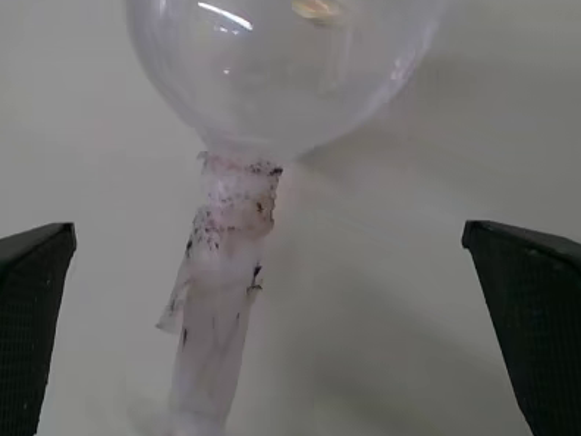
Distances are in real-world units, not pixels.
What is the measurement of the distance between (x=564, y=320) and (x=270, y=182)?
2.12 inches

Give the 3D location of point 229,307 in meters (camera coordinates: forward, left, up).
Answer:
(0.112, 0.012, -0.017)

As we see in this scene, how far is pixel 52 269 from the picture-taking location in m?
0.087

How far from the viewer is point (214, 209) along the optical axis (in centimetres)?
11.0

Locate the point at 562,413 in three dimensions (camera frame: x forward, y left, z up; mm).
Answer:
(82, -35, -25)

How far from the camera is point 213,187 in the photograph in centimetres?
11.1

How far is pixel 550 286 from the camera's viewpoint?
0.084 m

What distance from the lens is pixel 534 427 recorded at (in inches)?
3.47

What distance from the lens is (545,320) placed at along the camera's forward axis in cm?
8.6

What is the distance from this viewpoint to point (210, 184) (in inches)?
4.41

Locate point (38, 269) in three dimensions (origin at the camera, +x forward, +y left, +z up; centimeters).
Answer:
(8.0, 3.6, -0.8)

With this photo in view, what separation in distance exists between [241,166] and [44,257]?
43 mm

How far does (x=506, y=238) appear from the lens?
0.095 m

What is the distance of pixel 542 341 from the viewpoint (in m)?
0.086
